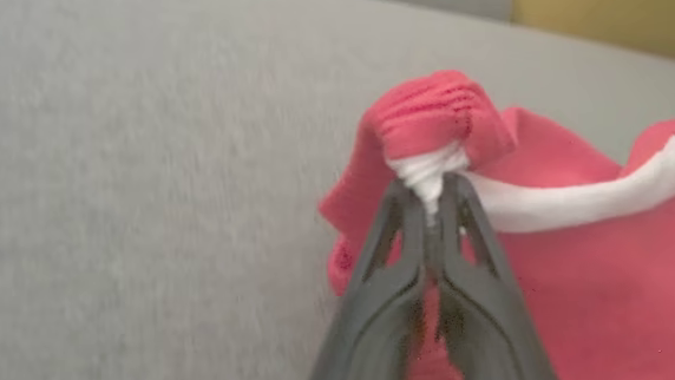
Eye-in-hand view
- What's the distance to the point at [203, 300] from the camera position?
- Roughly 19.4 cm from the viewpoint.
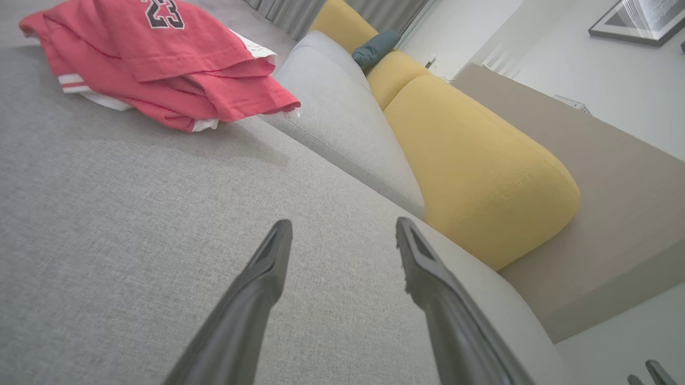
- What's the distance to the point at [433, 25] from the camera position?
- Roughly 255.4 cm from the viewpoint.
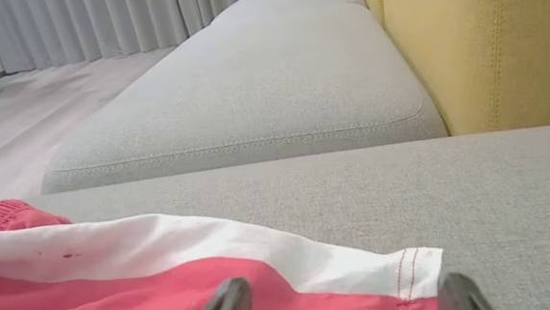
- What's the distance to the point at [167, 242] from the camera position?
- Roughly 21.3 cm from the viewpoint.
